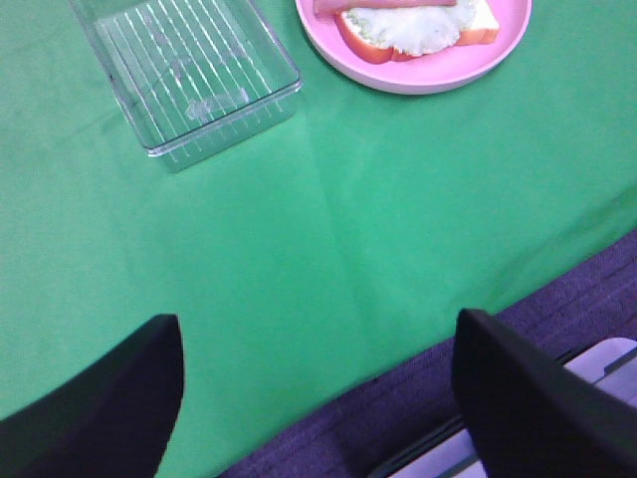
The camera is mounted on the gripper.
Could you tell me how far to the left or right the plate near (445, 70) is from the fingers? 11.9 centimetres right
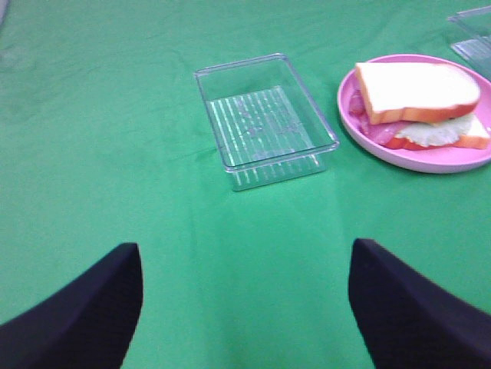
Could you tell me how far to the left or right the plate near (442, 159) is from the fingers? 23.9 centimetres right
